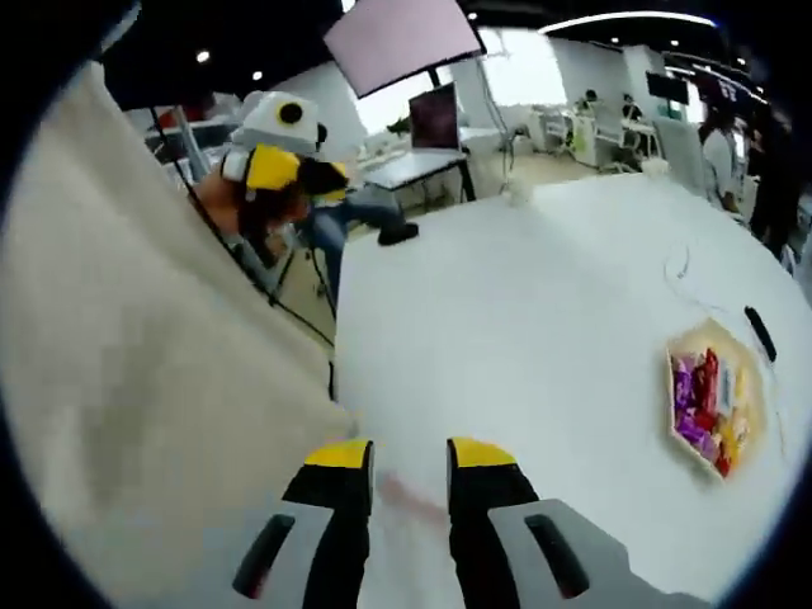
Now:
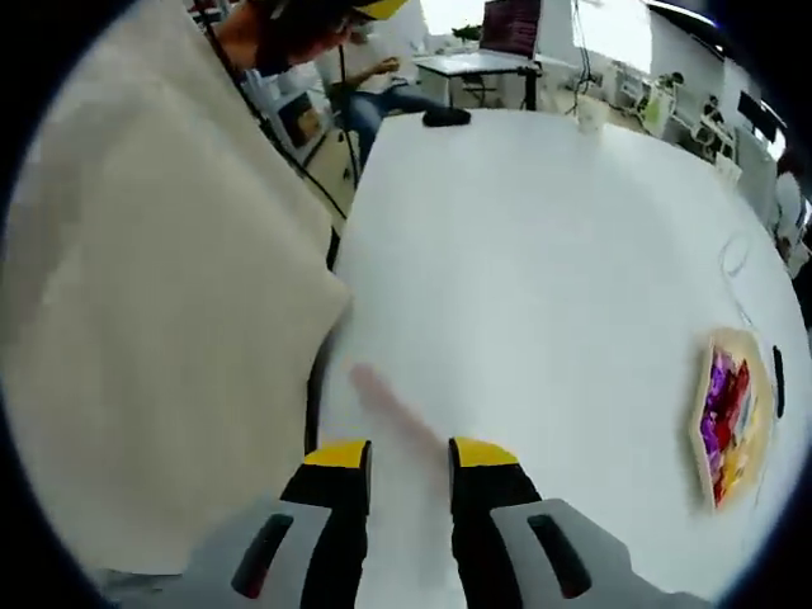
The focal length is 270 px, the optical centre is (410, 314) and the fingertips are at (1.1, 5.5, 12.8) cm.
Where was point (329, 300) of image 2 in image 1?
[334, 426]
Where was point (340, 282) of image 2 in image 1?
[342, 407]
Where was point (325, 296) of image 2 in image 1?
[330, 424]
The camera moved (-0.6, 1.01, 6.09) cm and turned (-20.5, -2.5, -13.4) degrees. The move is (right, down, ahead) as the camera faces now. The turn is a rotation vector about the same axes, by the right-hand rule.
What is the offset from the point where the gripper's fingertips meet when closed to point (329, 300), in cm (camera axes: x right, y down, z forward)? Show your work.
Same point in image 1: (334, 426)
Lens distortion: too large to triangulate
Estimated depth ~ 23.0 cm
Right of the camera ~ -7.2 cm
Down from the camera ~ -1.3 cm
Offset = (right, down, depth) - fingertips = (-7.2, -1.3, 23.0) - (1.1, 5.5, 12.8) = (-8.3, -6.8, 10.2) cm
If I closed now, would that point be between the fingertips? no
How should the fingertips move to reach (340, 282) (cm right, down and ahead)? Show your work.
Same point in image 1: (342, 407)
Lens distortion: too large to triangulate
Estimated depth ~ 26.0 cm
Right of the camera ~ -6.9 cm
Down from the camera ~ -3.2 cm
Offset = (right, down, depth) - fingertips = (-6.9, -3.2, 26.0) - (1.1, 5.5, 12.8) = (-8.0, -8.7, 13.2) cm
If I closed now, would that point be between the fingertips? no
